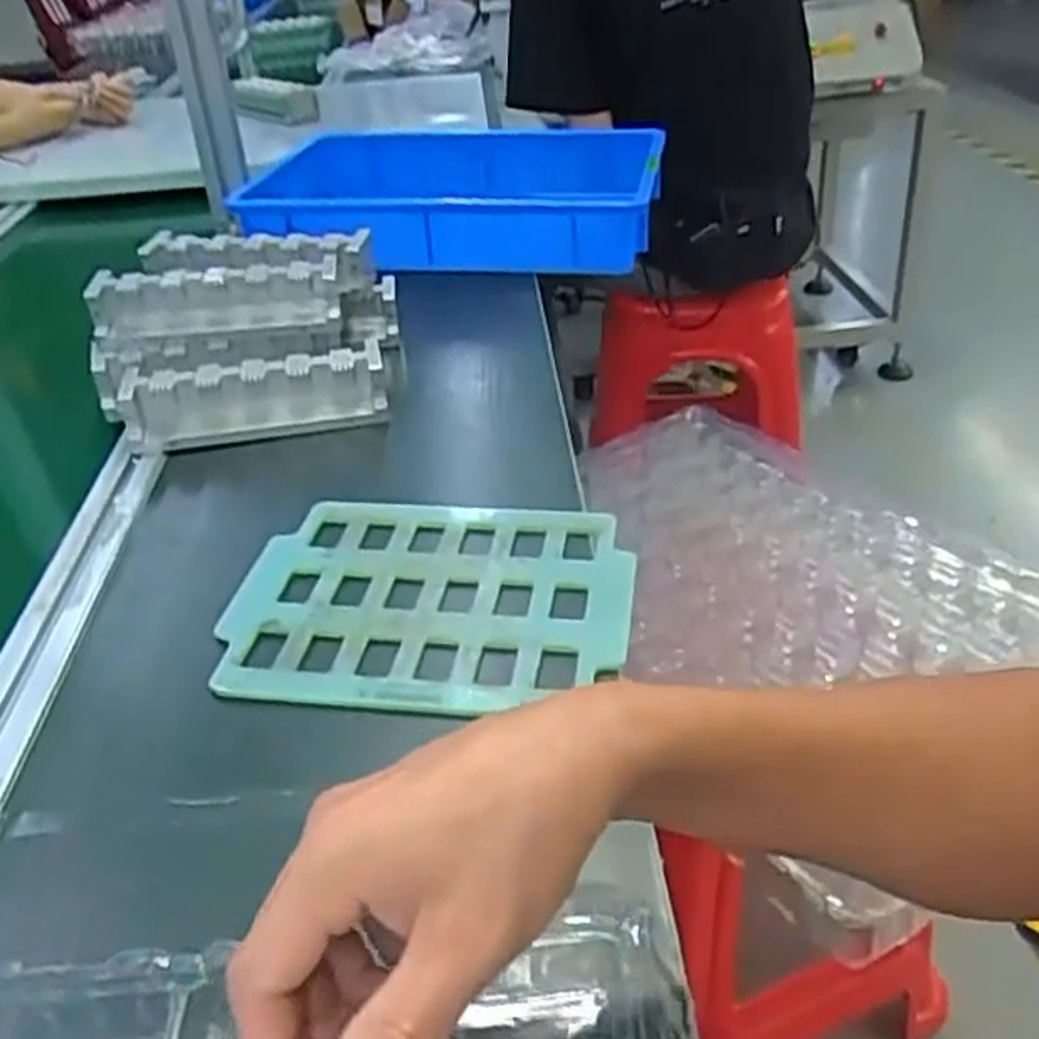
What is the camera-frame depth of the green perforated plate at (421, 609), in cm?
56.5
